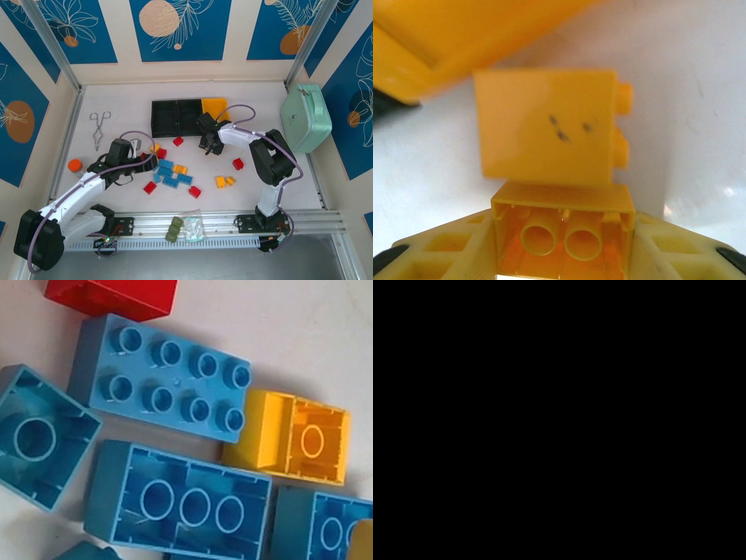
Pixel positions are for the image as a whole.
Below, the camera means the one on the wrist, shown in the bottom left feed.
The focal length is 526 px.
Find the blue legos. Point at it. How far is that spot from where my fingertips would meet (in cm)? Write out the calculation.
Where the fingertips would meet: pixel (137, 548), depth ≈ 9.4 cm
Blue legos: pixel (181, 502), depth ≈ 17.5 cm
Ahead = object depth - fingertip depth = 17.5 - 9.4 = 8.1 cm
Right of the fingertips ≈ 1.6 cm
Down from the fingertips ≈ 1.5 cm
Distance = sqrt(ahead^2 + right^2 + down^2) = sqrt(8.1^2 + 1.6^2 + 1.5^2) = 8.4 cm
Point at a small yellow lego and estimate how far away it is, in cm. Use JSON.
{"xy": [297, 437], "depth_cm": 20.9}
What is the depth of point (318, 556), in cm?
21.4
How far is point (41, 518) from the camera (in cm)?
17.3
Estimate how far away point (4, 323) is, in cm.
17.1
